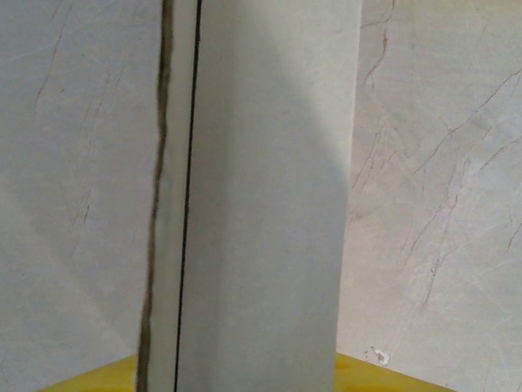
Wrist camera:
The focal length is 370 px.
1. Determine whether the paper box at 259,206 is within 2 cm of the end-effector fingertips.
no
